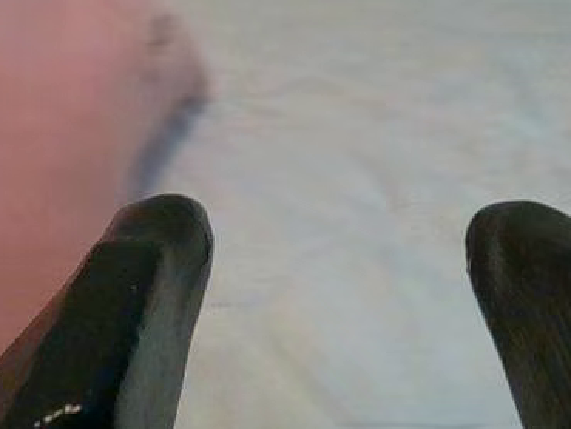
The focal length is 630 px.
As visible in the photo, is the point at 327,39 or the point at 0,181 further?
the point at 327,39

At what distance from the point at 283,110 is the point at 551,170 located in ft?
0.660

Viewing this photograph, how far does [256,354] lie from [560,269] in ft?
0.724

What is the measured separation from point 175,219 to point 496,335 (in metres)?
0.052

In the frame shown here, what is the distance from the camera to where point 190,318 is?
0.094 metres

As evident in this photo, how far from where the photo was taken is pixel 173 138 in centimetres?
43.8

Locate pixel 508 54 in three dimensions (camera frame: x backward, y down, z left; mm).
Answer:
(-618, -161, -225)

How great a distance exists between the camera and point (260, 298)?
310 mm

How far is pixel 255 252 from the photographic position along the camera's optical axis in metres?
0.339

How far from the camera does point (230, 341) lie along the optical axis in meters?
0.289

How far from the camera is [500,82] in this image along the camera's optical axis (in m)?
0.557

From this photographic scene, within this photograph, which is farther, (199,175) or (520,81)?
(520,81)

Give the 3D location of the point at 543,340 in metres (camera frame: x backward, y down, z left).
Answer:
(-0.078, 0.015, -0.032)

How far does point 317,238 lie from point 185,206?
0.835 feet

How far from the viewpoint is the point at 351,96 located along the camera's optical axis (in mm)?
515

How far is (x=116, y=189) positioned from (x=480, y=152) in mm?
267

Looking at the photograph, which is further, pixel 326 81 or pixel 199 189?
pixel 326 81

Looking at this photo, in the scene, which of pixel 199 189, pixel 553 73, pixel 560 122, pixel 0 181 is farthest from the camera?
pixel 553 73

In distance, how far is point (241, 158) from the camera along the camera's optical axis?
421mm

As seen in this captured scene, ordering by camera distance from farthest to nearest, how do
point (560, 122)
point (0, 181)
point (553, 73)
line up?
point (553, 73)
point (560, 122)
point (0, 181)

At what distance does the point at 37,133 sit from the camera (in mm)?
258

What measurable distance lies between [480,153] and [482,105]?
8.7 cm

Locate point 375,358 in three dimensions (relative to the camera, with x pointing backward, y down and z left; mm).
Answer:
(-288, 65, -41)
